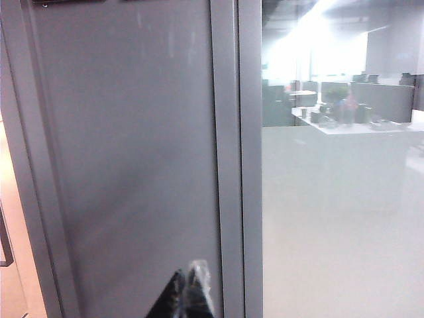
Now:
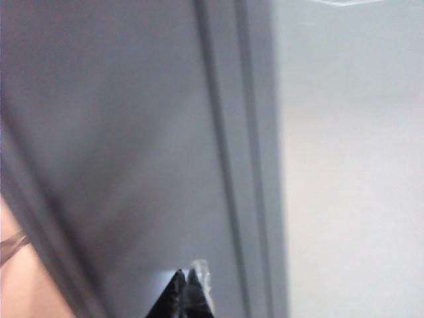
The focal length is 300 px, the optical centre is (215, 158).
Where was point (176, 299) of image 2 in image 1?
on the gripper
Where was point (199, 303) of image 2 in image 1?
on the gripper
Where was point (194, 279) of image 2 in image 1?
on the gripper
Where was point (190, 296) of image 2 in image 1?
on the gripper
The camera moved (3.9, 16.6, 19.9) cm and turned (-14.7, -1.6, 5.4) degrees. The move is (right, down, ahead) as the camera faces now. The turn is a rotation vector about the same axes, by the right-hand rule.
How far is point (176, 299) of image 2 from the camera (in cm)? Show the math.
Match in image 1: it moves with the camera, so can't triangulate
Estimated depth: about 8.0 cm
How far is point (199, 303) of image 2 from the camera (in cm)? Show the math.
Match in image 1: it moves with the camera, so can't triangulate
Estimated depth: about 7.8 cm
